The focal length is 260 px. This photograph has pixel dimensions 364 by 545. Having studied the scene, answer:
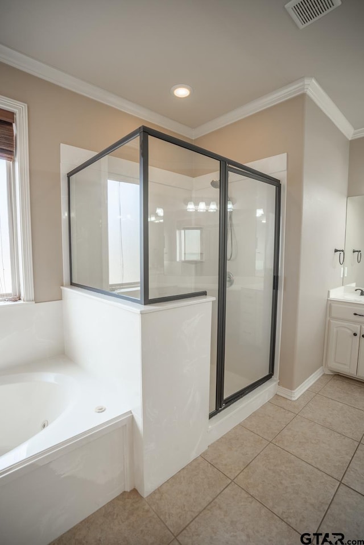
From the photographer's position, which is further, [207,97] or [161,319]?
[207,97]

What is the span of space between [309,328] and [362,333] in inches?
22.9

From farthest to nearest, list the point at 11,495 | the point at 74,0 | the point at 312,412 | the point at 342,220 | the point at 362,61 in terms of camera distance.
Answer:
1. the point at 342,220
2. the point at 312,412
3. the point at 362,61
4. the point at 74,0
5. the point at 11,495

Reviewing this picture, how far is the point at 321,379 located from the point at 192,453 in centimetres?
179

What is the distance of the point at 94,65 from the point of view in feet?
6.29

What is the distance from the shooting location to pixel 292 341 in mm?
2350

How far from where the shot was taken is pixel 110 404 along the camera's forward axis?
1518 mm

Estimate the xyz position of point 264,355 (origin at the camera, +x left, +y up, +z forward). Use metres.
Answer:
(-0.77, -0.77, 2.42)

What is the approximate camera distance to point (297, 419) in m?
2.11

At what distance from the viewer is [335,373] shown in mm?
2885

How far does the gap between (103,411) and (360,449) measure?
1.77 metres

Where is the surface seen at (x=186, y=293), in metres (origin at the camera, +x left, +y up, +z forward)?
(-0.03, -0.13, 1.67)

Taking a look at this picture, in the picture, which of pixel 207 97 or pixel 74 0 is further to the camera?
pixel 207 97

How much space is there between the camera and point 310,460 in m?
1.70

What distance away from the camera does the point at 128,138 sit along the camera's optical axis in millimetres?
1449

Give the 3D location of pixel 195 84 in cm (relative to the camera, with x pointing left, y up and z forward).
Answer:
(-11, 156, 215)

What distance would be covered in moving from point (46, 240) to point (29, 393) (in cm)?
111

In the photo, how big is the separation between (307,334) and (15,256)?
2.64 meters

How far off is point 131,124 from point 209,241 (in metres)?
1.52

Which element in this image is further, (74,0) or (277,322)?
(277,322)

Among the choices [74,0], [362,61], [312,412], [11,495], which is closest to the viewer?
[11,495]

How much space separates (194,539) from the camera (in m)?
1.24

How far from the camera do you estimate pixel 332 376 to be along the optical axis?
9.38 ft
